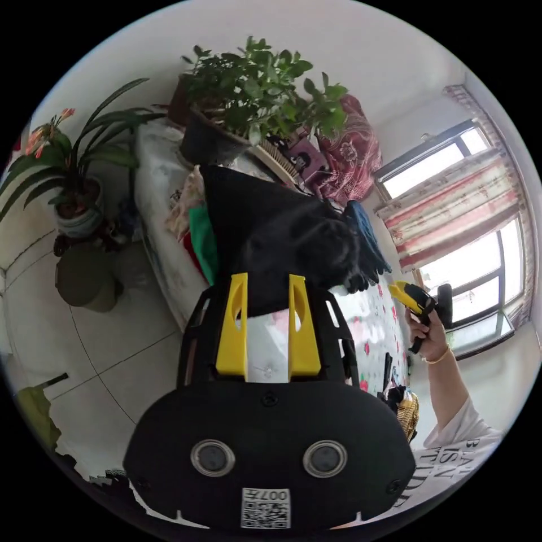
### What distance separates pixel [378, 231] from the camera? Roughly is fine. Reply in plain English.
Pixel [378, 231] has a depth from the camera of 1666 mm.

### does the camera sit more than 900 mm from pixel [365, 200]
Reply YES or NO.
YES

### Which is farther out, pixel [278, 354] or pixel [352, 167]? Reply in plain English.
In this photo, of pixel [278, 354] and pixel [352, 167], the more distant one is pixel [352, 167].

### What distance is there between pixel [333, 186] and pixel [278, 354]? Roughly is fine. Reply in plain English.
distance from pixel [333, 186] to pixel [278, 354] is roughly 1095 mm

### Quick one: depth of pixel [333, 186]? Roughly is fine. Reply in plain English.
By my estimate, pixel [333, 186] is 966 mm from the camera.

